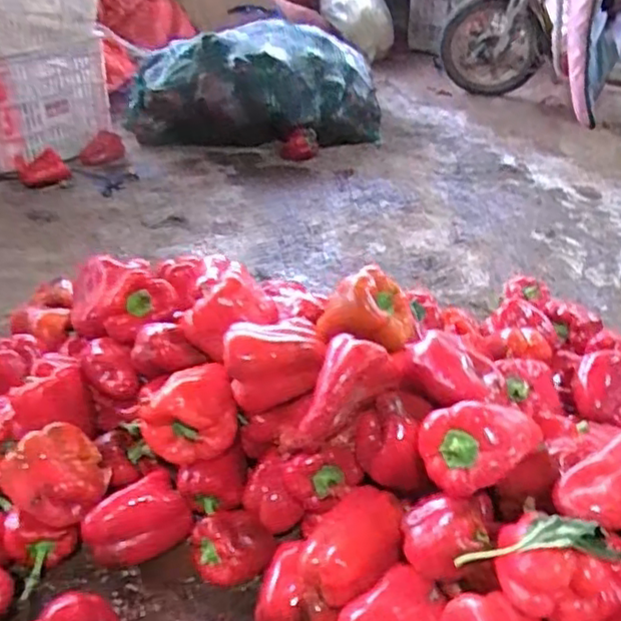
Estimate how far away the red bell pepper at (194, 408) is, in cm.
73.0
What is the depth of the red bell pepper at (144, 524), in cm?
72.1
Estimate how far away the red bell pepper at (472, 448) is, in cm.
58.3
